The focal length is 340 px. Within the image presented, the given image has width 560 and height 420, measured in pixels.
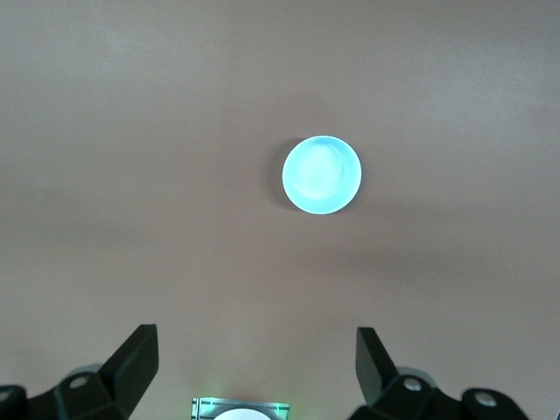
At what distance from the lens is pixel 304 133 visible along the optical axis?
21.09 inches

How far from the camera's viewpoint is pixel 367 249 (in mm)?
596

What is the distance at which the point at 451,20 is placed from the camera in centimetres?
49.7

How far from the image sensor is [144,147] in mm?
532

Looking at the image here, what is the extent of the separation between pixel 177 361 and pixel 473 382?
60.1 centimetres

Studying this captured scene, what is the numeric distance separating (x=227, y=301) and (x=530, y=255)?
55.7 cm

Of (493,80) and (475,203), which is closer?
(493,80)

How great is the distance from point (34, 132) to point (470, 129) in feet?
2.260

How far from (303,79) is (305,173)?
0.475 ft

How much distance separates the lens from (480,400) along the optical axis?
95 millimetres

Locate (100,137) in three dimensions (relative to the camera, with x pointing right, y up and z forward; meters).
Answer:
(-0.285, 0.115, 0.526)

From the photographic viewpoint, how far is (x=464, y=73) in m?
0.518

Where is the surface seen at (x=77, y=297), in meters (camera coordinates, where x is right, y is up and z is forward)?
(-0.369, -0.156, 0.604)

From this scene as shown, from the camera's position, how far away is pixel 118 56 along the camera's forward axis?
495 millimetres

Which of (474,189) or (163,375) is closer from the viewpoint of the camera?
(474,189)

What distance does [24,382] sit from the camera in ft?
2.143

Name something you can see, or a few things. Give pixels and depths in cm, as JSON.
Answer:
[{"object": "blue bowl", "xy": [321, 173], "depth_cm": 55.2}]
